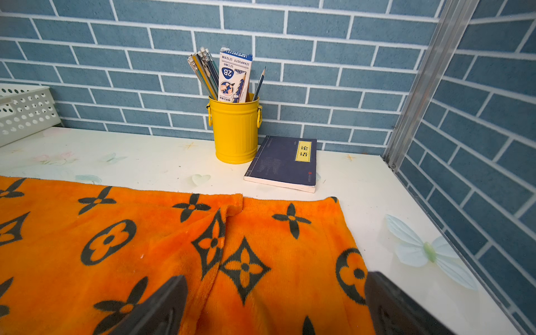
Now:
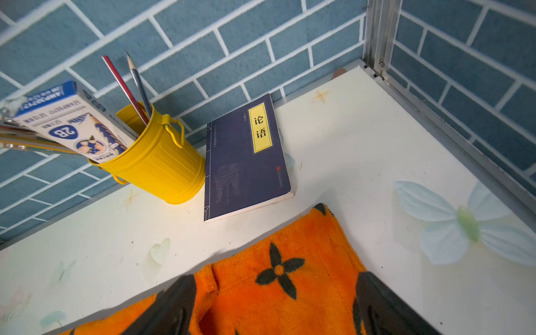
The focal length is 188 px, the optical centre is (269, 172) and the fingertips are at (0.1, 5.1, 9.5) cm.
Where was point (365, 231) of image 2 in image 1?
[358, 228]
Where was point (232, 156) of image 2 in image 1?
[278, 156]
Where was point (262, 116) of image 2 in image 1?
[308, 147]
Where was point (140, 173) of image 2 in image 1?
[228, 122]
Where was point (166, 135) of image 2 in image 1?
[256, 114]
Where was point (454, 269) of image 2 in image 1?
[415, 270]
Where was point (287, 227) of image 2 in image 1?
[305, 201]
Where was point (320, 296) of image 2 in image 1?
[316, 243]
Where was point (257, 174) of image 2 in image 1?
[293, 170]
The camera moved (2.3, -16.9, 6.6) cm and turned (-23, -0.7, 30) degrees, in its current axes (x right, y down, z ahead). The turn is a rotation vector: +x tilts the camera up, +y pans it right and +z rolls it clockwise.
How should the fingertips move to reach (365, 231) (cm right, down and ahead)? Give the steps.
Same point in image 1: (358, 228)
Lens distortion: small
With the camera's turn undone = (358, 228) rotated by (23, 0.7, -30) degrees = (359, 101)
Shift in y = 101 - 231 = -130 px
Pixels from centre = 101 - 172 = -71 px
Depth = (focal length * move down - pixels from centre * move ahead) / shift = (188 * (-16.9) - (-71) * 6.6) / (-130) = (-3177.2 - (-468.6)) / (-130) = -2708.6 / (-130) = 20.8 cm
Right of the camera: about 10.6 cm
Down from the camera: about 6.0 cm
Offset = (right, down, depth) - fingertips = (10.6, 6.0, 20.8) - (0.1, 5.1, 9.5) = (10.5, 0.9, 11.3) cm
Is that point where the fingertips would close? no
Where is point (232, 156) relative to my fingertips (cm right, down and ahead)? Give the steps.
Same point in image 1: (278, 156)
Lens distortion: small
With the camera's turn undone = (278, 156) rotated by (23, 0.7, -30) degrees = (250, 73)
Shift in y = 73 - 156 = -83 px
Pixels from centre = 73 - 172 = -99 px
Depth = (focal length * move down - pixels from centre * move ahead) / shift = (188 * (-16.9) - (-99) * 6.6) / (-83) = (-3177.2 - (-653.4)) / (-83) = -2523.8 / (-83) = 30.4 cm
Right of the camera: about -6.1 cm
Down from the camera: about -2.4 cm
Offset = (right, down, depth) - fingertips = (-6.1, -2.4, 30.4) - (0.1, 5.1, 9.5) = (-6.2, -7.5, 20.9) cm
Is that point where the fingertips would close? no
